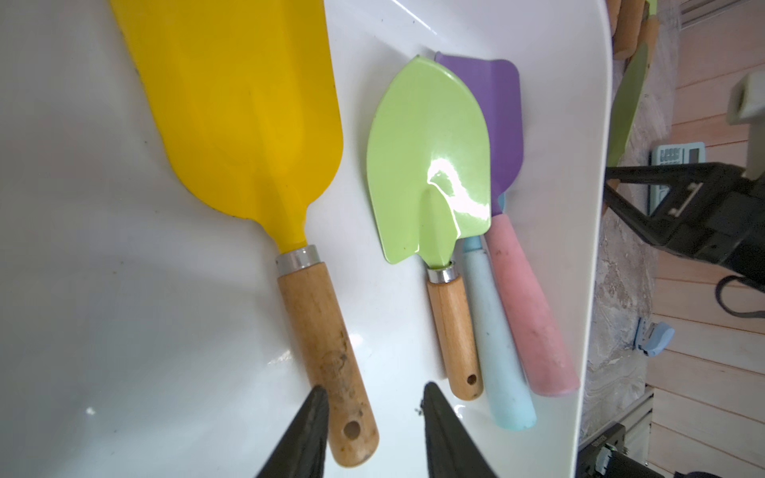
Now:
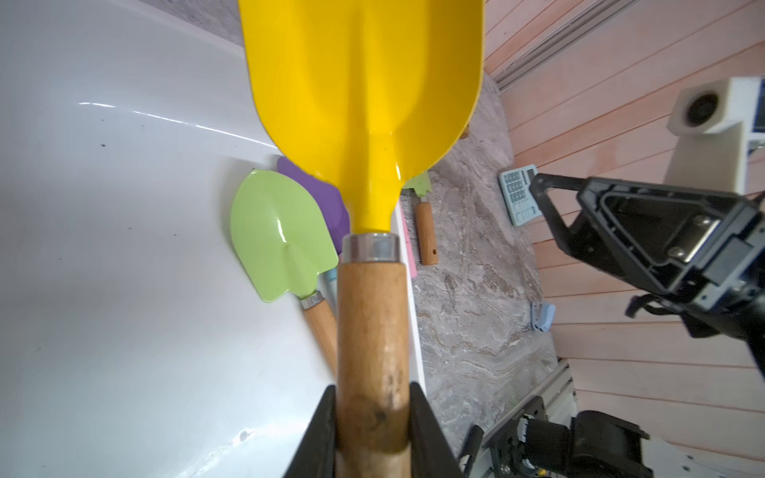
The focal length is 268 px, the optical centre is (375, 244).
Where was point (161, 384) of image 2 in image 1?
[258, 349]
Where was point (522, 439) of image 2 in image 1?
[601, 471]
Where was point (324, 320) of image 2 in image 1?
[457, 304]
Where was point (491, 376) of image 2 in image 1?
[583, 394]
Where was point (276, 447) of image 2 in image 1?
hidden
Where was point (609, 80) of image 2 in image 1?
out of view
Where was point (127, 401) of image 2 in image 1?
[217, 364]
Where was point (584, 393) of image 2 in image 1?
[662, 430]
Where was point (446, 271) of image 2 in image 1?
hidden
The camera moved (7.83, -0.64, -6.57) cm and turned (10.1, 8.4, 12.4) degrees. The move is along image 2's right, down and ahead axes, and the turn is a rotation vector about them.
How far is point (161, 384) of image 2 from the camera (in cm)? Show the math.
Same point in image 1: (258, 349)
Lens distortion: small, but non-square pixels can throw off triangulation
Depth by eye ≈ 16.8 cm
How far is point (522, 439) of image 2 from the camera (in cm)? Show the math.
Same point in image 1: (601, 471)
Lens distortion: small, but non-square pixels can throw off triangulation
Depth by eye ≈ 41.5 cm
